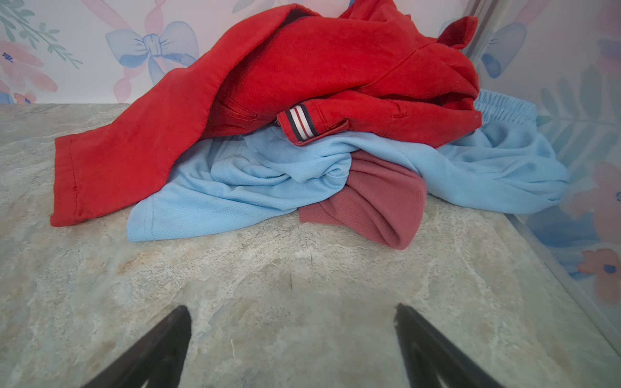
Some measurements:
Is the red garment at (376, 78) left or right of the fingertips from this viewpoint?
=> right
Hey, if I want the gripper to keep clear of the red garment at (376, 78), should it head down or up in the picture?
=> down
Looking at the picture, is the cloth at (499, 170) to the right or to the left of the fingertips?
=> right
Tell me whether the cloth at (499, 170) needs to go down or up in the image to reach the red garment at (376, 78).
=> up
